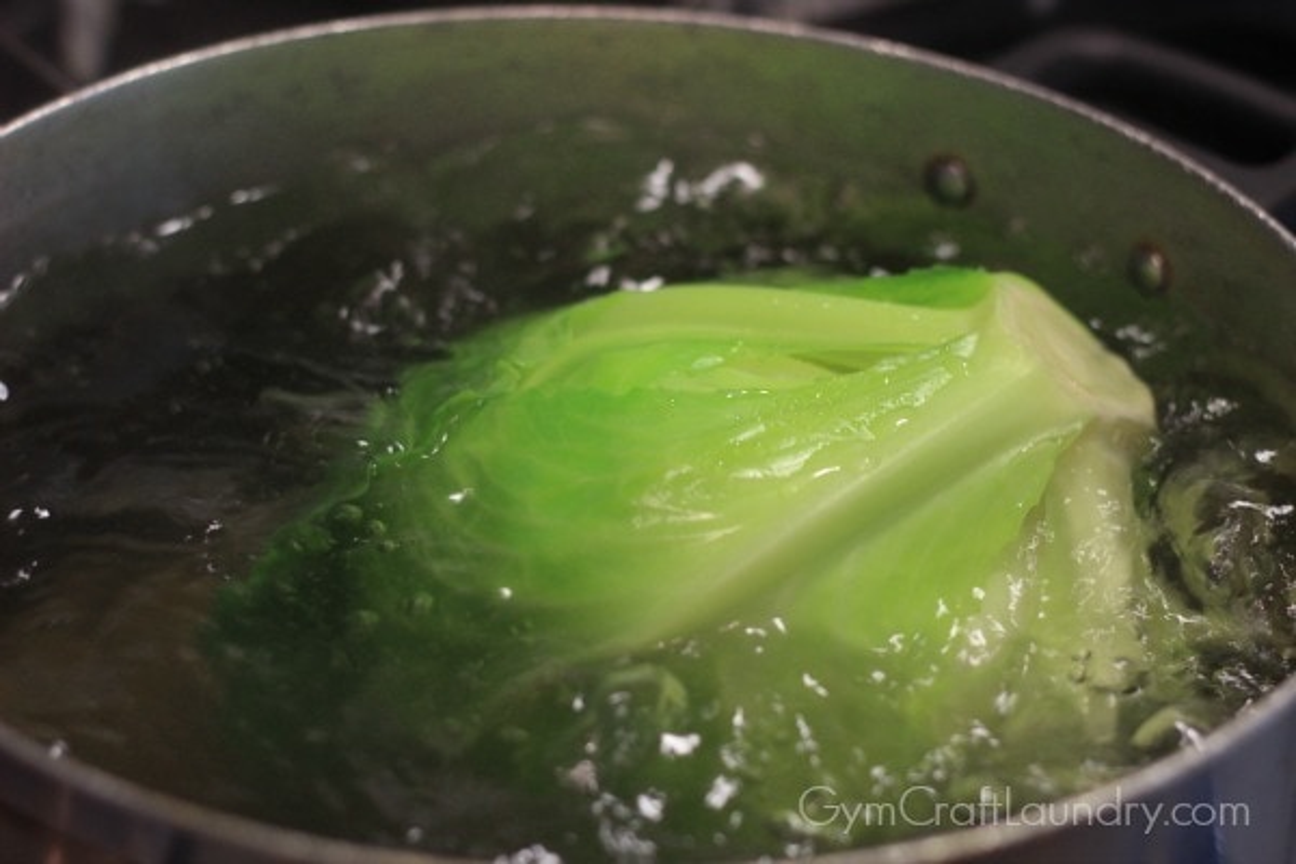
Please, the length of the cabbage, in centimetres? No need to be exact. Write numbers in words.
Answer: seventeen centimetres
